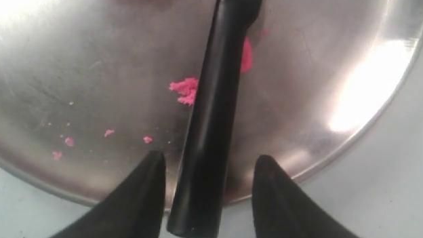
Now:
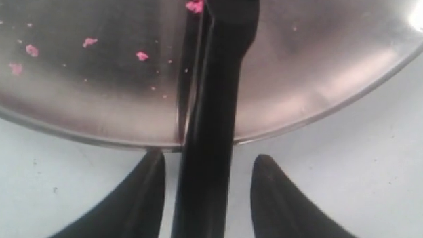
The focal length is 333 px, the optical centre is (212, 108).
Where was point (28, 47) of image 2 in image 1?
[66, 139]
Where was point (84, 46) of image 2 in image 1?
[105, 136]
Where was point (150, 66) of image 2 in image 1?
[154, 146]
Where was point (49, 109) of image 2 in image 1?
[77, 184]
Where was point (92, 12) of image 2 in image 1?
[110, 111]
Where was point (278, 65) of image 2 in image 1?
[258, 139]
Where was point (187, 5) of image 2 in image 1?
[178, 99]
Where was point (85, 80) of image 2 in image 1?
[106, 161]
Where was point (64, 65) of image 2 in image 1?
[91, 151]
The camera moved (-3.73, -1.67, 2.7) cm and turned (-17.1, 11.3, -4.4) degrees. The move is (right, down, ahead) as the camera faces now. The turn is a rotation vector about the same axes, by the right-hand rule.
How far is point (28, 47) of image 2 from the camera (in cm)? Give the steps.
Match in image 1: (66, 139)
Lens distortion: small
Without the rotation = (66, 139) rotated by (17.1, -11.3, 4.4) degrees = (-24, 20)
Parallax in x = -24 − 28 = -52 px
Pixels from centre = -24 − 212 = -236 px
Depth = (focal length × move right − pixels from centre × move ahead) ÷ parallax = (333 × (-3.73) − (-236) × 2.7) ÷ (-52) = (-1242.09 − (-637.2)) ÷ (-52) = -604.89 ÷ (-52) = 11.6 cm
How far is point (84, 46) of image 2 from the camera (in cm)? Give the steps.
Match in image 1: (105, 136)
Lens distortion: small
Without the rotation = (105, 136) rotated by (17.1, -11.3, 4.4) degrees = (24, 21)
Parallax in x = 24 − 84 = -60 px
Pixels from centre = 24 − 212 = -188 px
Depth = (focal length × move right − pixels from centre × move ahead) ÷ parallax = (333 × (-3.73) − (-188) × 2.7) ÷ (-60) = (-1242.09 − (-507.6)) ÷ (-60) = -734.49 ÷ (-60) = 12.2 cm
